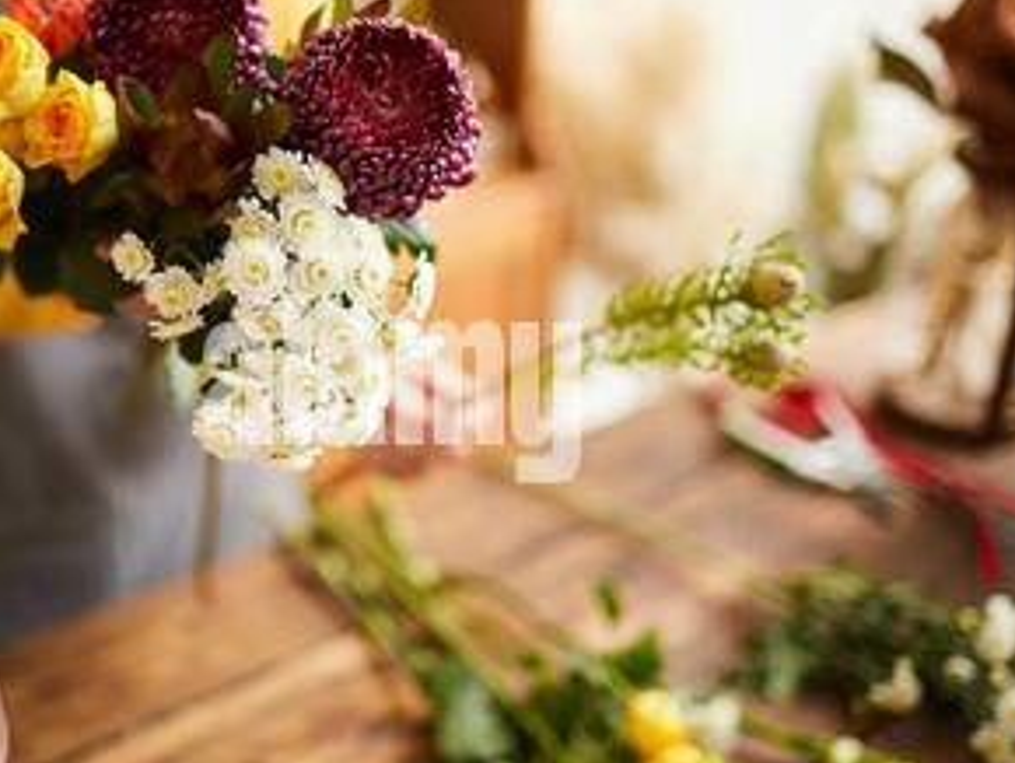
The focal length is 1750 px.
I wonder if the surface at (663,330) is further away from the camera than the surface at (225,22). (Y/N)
Y
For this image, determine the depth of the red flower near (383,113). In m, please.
0.945 metres
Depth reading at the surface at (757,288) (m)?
1.056 metres
